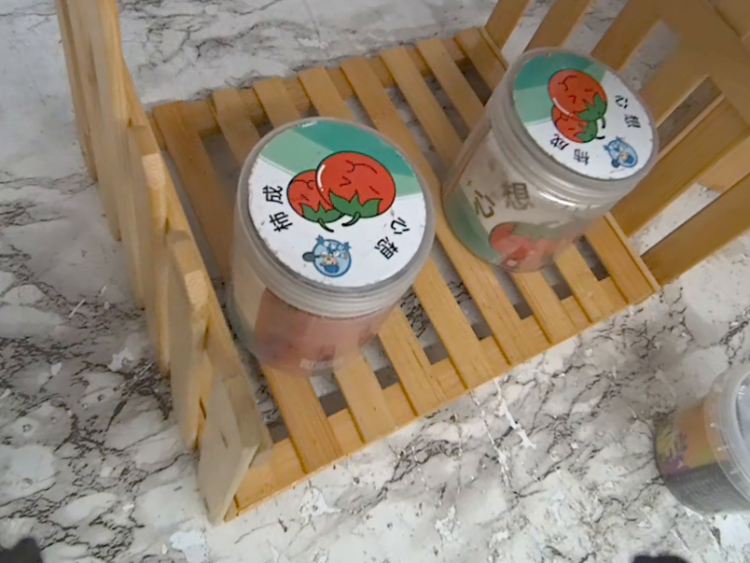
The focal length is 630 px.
(1) Width of the jar at pixel x=562, y=143 greater than 5 centimetres?
Solution: yes
(2) Depth estimate for the jar at pixel x=562, y=143, please. Measure in cm.
Solution: Approximately 29.7 centimetres.
